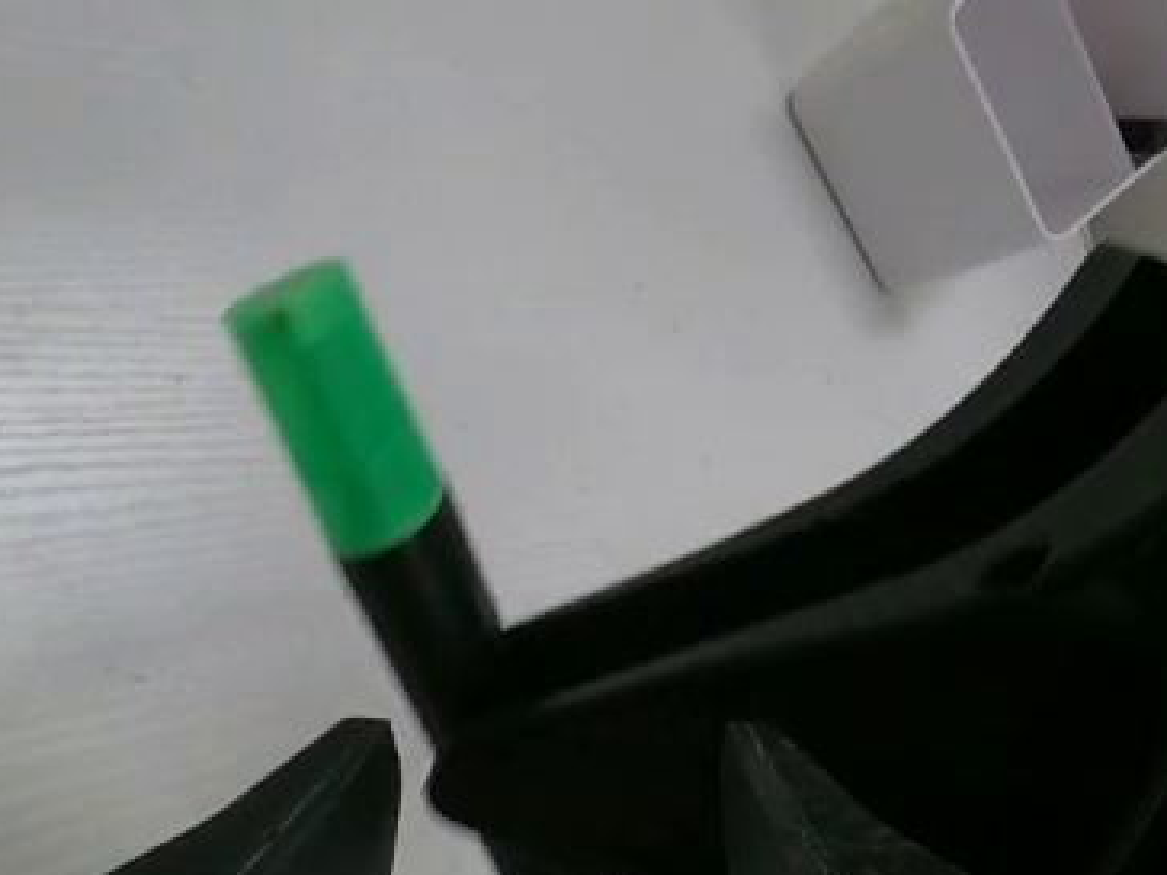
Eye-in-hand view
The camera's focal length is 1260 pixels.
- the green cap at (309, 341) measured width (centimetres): 1.5
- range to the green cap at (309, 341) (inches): 5.7
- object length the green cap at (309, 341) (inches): 1.3
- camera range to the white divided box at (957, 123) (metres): 0.446
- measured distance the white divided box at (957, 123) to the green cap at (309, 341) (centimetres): 37.0
